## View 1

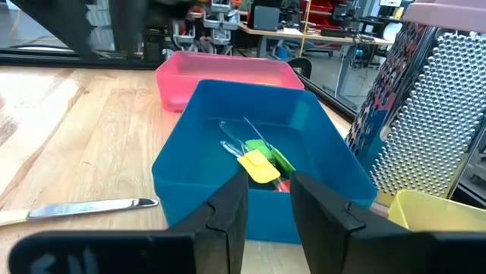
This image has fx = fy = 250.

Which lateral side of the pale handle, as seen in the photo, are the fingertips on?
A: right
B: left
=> A
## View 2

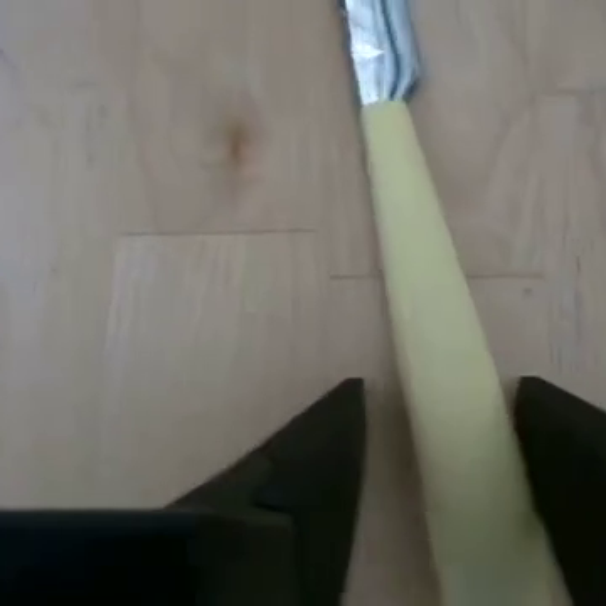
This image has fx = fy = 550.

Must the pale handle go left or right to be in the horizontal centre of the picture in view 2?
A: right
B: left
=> B
